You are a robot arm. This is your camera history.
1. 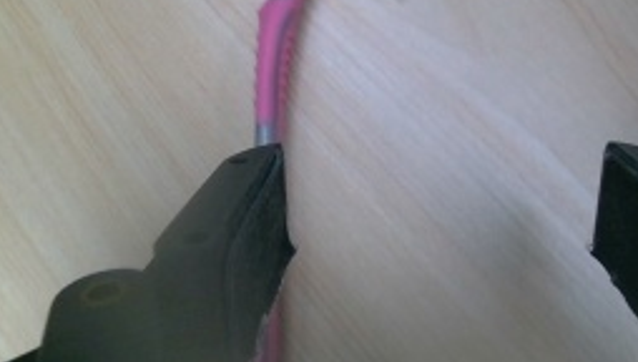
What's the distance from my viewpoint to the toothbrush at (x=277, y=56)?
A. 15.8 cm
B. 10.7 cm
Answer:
A. 15.8 cm
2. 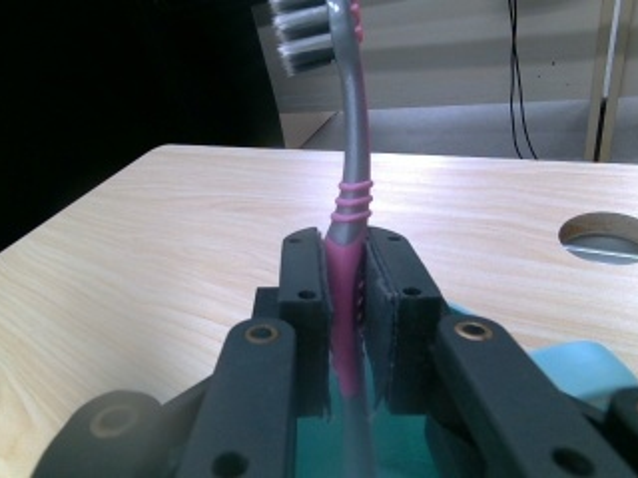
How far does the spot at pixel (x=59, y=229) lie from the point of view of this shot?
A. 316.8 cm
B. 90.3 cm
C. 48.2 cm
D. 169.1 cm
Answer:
C. 48.2 cm
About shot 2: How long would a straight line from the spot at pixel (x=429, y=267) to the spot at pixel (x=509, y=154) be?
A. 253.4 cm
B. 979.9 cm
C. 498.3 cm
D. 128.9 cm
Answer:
D. 128.9 cm
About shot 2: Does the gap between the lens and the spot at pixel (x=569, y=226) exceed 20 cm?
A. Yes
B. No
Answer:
A. Yes
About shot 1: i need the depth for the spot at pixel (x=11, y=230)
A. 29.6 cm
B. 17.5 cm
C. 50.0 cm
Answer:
B. 17.5 cm
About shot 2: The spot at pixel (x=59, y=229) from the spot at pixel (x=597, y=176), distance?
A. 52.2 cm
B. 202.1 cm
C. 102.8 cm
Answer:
A. 52.2 cm
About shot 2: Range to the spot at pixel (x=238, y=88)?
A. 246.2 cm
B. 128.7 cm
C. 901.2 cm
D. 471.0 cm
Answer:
B. 128.7 cm
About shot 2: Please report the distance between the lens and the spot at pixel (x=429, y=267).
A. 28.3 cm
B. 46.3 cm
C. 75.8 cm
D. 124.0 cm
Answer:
A. 28.3 cm
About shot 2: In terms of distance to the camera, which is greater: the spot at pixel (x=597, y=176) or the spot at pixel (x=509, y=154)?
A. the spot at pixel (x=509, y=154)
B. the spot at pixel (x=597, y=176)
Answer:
A. the spot at pixel (x=509, y=154)
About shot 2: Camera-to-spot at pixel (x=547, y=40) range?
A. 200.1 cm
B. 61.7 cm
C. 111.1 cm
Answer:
C. 111.1 cm
